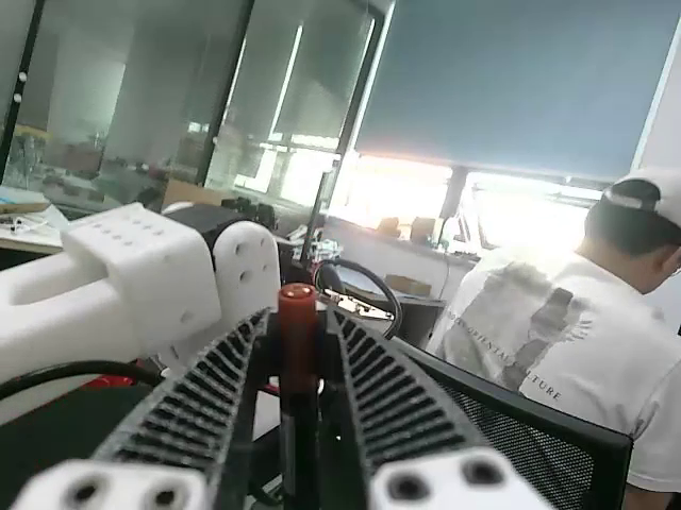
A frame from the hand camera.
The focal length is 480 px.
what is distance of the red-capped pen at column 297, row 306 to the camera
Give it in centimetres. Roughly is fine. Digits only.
13
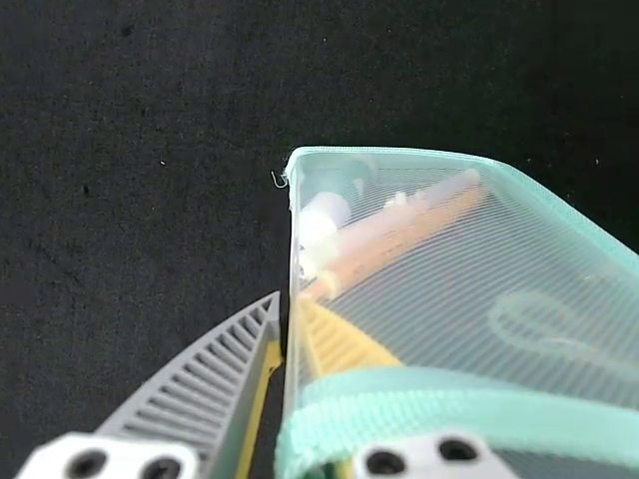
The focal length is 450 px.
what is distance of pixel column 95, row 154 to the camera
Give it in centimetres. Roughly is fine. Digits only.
24
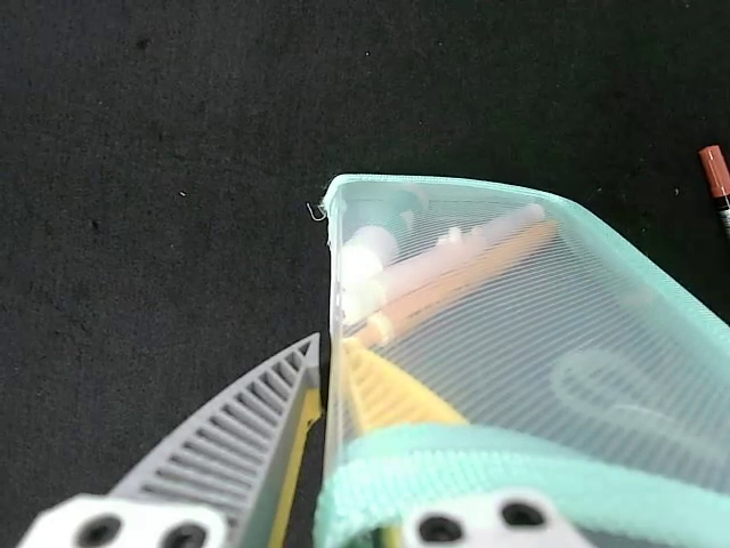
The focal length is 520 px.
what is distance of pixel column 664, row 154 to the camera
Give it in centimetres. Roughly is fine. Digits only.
24
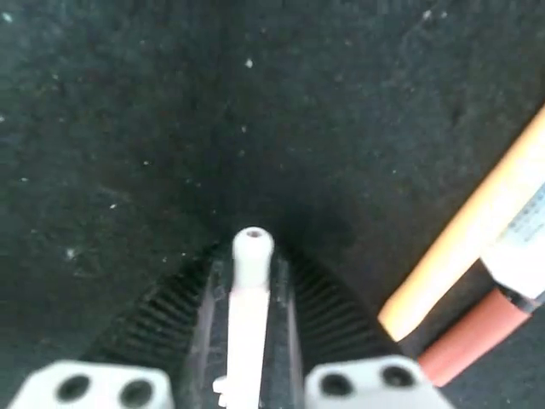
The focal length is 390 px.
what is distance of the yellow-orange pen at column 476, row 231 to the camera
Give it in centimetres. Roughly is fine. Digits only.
11
